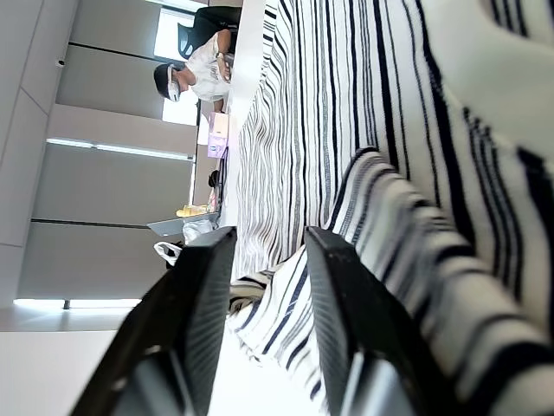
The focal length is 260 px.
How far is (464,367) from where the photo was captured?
0.07 metres

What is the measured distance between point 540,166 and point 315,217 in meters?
0.11

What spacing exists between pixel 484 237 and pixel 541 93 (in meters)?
0.04

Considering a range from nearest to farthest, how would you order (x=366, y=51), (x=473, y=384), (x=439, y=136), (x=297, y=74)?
(x=473, y=384)
(x=439, y=136)
(x=366, y=51)
(x=297, y=74)

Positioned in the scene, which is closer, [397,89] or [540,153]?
[540,153]

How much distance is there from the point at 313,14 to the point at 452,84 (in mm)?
154

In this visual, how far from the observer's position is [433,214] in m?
0.09

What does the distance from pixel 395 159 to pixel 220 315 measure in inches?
3.64

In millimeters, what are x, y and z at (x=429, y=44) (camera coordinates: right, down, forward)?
(58, -68, 100)

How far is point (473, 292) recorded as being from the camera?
0.234 ft

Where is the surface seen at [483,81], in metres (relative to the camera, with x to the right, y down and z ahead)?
(0.063, -0.043, 0.080)

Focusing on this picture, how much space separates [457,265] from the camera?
7.6cm

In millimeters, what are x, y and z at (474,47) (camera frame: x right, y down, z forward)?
(63, -56, 83)

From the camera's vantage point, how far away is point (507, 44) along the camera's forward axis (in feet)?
0.24

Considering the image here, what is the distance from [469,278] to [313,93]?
151 mm

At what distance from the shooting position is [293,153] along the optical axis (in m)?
0.21

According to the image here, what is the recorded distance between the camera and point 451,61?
9.1 cm

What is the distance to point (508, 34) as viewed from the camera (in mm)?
74

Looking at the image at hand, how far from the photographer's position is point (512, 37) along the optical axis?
2.87 inches

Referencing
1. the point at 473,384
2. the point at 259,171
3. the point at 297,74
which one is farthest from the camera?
the point at 259,171

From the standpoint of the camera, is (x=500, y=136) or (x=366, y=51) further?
(x=366, y=51)

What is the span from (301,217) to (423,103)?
0.11 meters
